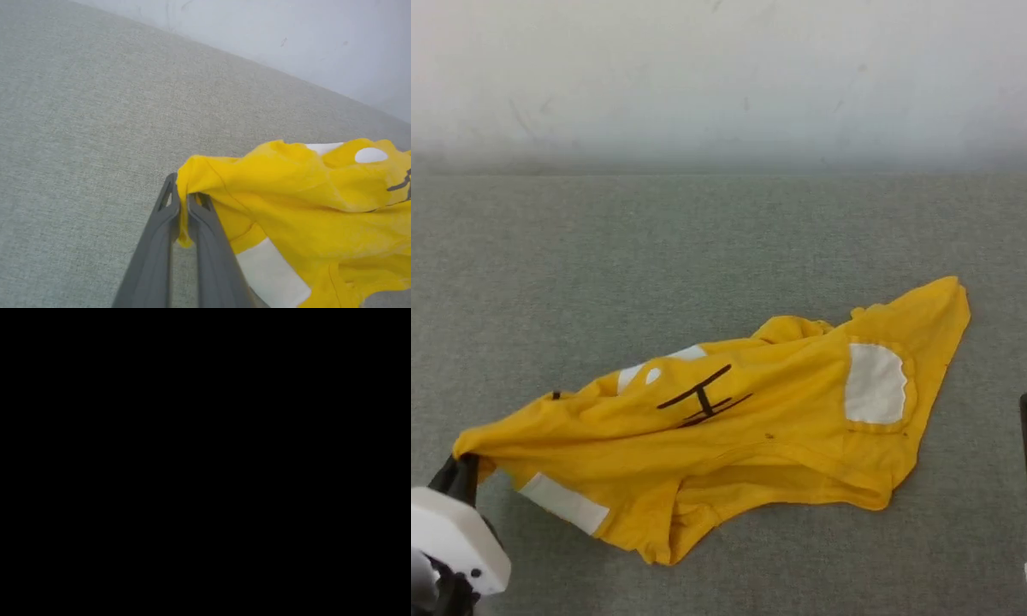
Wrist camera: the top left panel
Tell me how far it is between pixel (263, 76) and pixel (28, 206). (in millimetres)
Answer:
Just about 337 millimetres.
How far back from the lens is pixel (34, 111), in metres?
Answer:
The depth is 0.176 metres.
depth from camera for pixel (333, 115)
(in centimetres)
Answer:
The camera is 33.7 centimetres from pixel (333, 115).
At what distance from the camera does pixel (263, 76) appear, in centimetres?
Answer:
About 34.1 centimetres.
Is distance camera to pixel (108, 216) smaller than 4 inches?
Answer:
no
